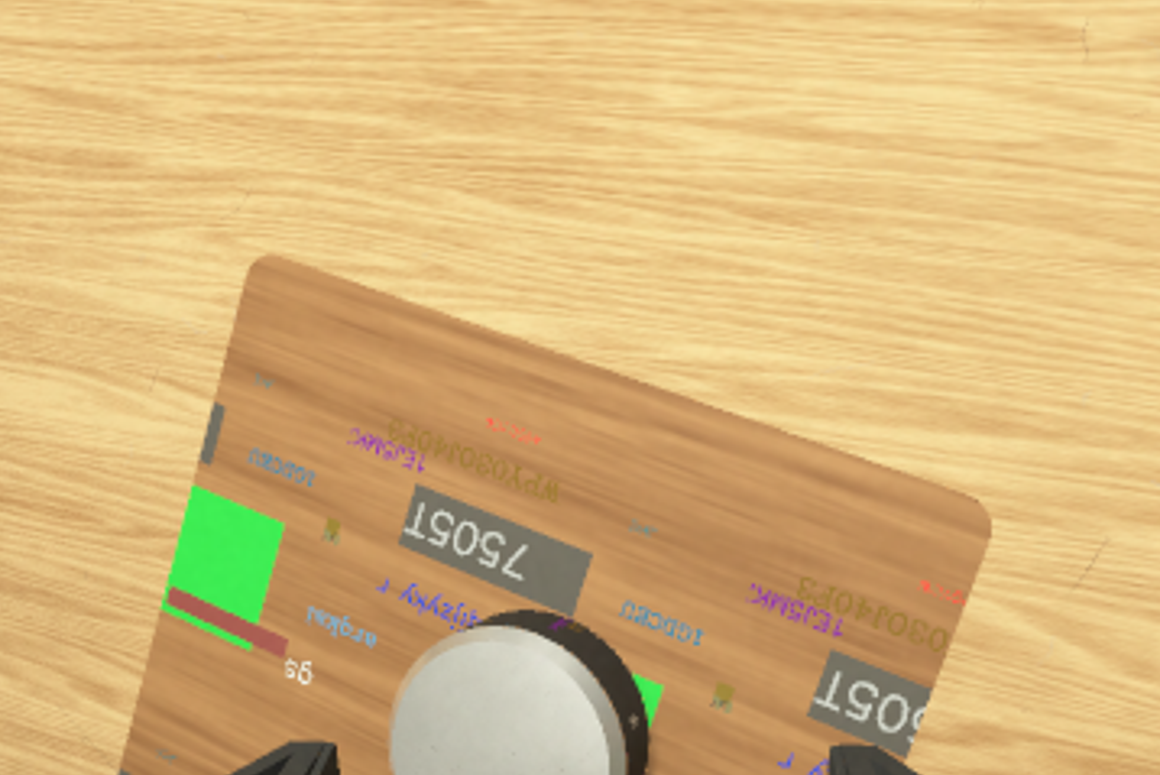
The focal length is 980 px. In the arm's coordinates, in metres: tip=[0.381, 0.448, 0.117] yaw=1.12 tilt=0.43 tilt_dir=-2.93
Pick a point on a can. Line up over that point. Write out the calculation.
Can: at (520, 744)
Going straight down, the gripper lands at: (790, 552)
Gap right in the image ≈ -0.082 m
Gap up in the image ≈ -0.061 m
Image right, in the arm's axes = (cos(yaw), sin(yaw)) = (cos(1.12), sin(1.12)) = (0.436, 0.900)
Image up, in the arm's axes = (-sin(yaw), cos(yaw)) = (-0.900, 0.436)
Move = gap right × image right + gap up × image up = -0.082 × (0.436, 0.900) + (-0.061) × (-0.900, 0.436) = (0.019, -0.100) m
Target = tip + move = (0.381, 0.448) + (0.019, -0.100) = (0.400, 0.348) m
Length of the move = √(0.019² + (-0.100)²) = 0.102 m
Already lined up (within 0.02 m)? 0.102 ≥ 0.02, so no
